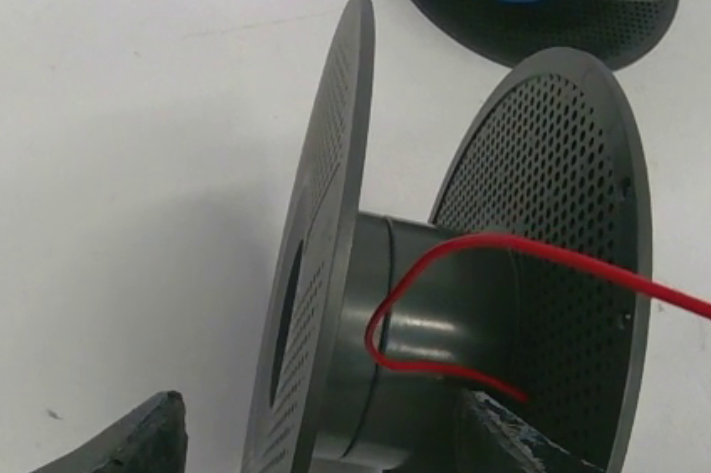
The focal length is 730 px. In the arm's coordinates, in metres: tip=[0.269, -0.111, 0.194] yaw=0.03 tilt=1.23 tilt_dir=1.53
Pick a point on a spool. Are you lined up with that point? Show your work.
Spool: at (508, 316)
Where the gripper would land if lowered straight down: (326, 410)
Gap right in the image ~ 0.062 m
Gap up in the image ~ 0.040 m
Image right, in the arm's axes = (cos(yaw), sin(yaw)) = (cos(0.03), sin(0.03)) = (1.000, 0.030)
Image up, in the arm's axes = (-sin(yaw), cos(yaw)) = (-0.030, 1.000)
Move = gap right * image right + gap up * image up = 0.062 * (1.000, 0.030) + 0.040 * (-0.030, 1.000) = (0.061, 0.042) m
Target = tip + move = (0.269, -0.111) + (0.061, 0.042) = (0.330, -0.069) m
Length of the move = sqrt(0.061**2 + 0.042**2) = 0.074 m
Lined up (within 0.02 m)? 0.074 >= 0.02, so no
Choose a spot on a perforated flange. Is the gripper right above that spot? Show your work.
Perforated flange: at (547, 185)
Where the gripper would land if lowered straight down: (326, 410)
Gap right in the image ~ 0.065 m
Gap up in the image ~ 0.070 m
Image right, in the arm's axes = (cos(yaw), sin(yaw)) = (cos(0.03), sin(0.03)) = (1.000, 0.030)
Image up, in the arm's axes = (-sin(yaw), cos(yaw)) = (-0.030, 1.000)
Move = gap right * image right + gap up * image up = 0.065 * (1.000, 0.030) + 0.070 * (-0.030, 1.000) = (0.063, 0.072) m
Target = tip + move = (0.269, -0.111) + (0.063, 0.072) = (0.332, -0.039) m
Length of the move = sqrt(0.063**2 + 0.072**2) = 0.096 m
Lined up (within 0.02 m)? 0.096 >= 0.02, so no
